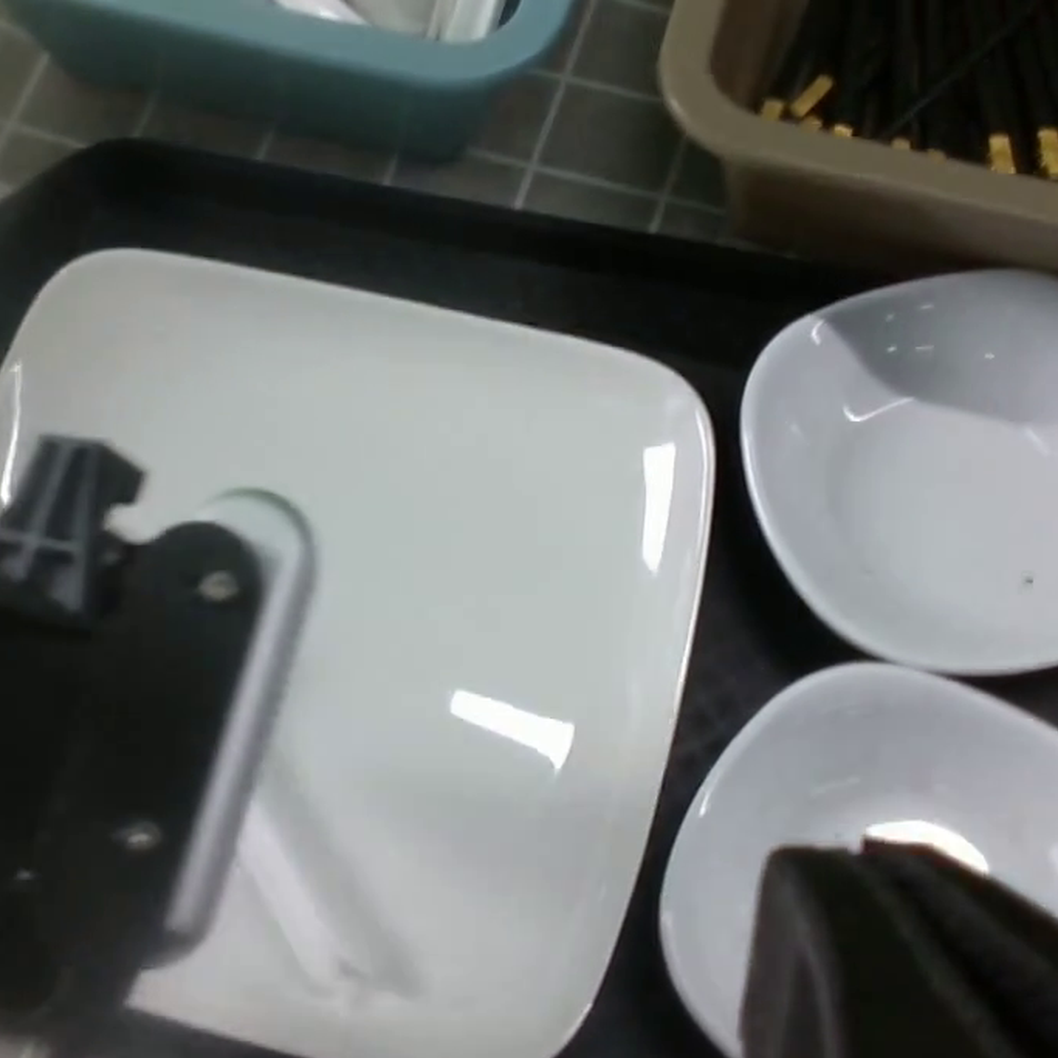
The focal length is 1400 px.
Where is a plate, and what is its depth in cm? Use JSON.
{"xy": [482, 451], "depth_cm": 45.6}
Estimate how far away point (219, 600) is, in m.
0.241
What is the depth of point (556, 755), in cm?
42.2
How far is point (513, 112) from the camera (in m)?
0.516
